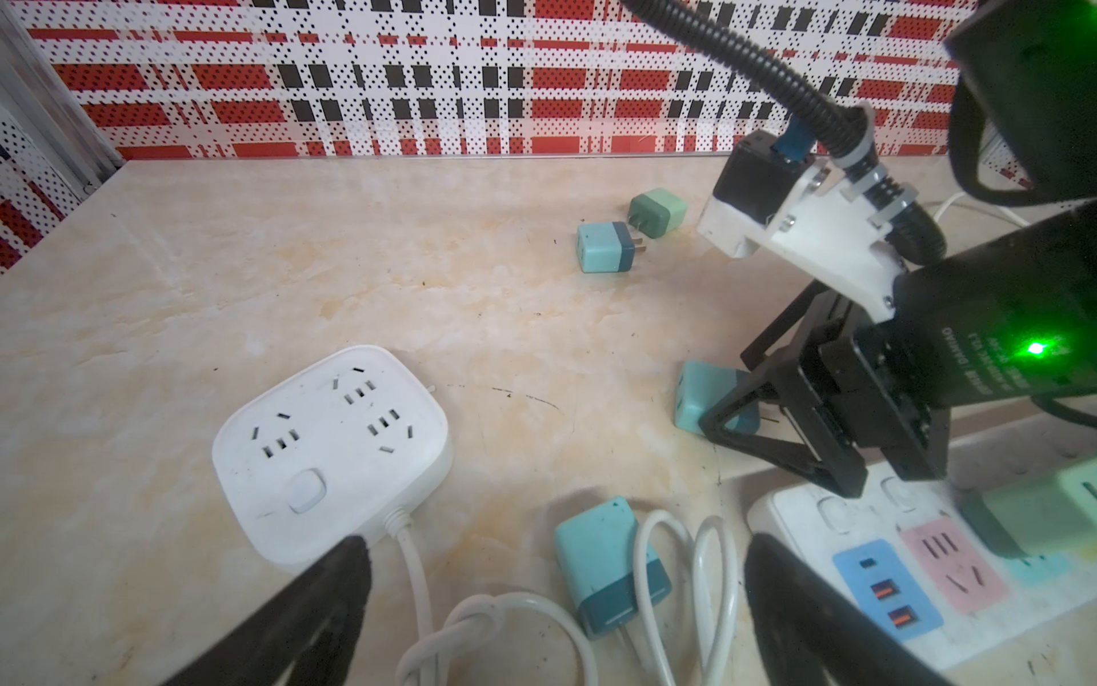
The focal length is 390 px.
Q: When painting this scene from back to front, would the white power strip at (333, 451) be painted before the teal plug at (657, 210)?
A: no
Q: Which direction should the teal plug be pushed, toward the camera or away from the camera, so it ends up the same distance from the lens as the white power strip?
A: toward the camera
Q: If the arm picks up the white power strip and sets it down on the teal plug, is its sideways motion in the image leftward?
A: no
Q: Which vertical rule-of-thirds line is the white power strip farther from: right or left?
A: right
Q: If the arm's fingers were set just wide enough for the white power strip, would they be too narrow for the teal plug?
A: no
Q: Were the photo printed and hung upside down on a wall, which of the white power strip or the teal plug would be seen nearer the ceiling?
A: the white power strip
